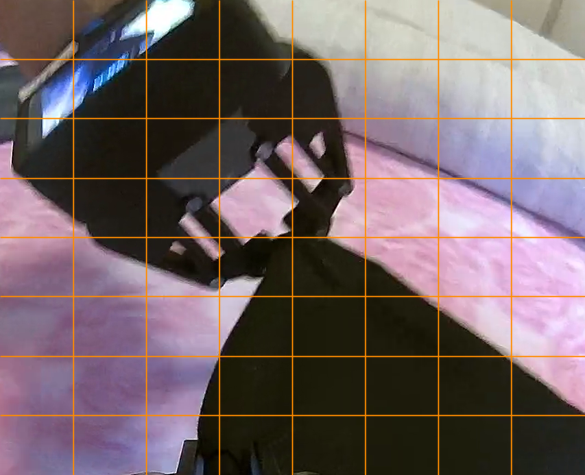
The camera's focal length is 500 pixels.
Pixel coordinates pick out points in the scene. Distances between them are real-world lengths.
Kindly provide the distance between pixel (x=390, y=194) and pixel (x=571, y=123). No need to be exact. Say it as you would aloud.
two hundred forty-four millimetres
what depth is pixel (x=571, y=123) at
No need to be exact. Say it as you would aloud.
five hundred seventeen millimetres
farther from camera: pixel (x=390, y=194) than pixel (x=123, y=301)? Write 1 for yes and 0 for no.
1
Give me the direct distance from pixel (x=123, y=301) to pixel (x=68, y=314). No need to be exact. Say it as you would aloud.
forty-one millimetres
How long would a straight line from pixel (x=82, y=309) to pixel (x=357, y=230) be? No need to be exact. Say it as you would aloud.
two hundred forty-six millimetres
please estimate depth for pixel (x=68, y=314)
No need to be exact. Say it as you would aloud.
three hundred thirty-two millimetres
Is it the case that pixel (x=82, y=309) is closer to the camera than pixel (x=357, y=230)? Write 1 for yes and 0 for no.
1
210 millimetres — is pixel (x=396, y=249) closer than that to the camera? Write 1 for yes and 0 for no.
0
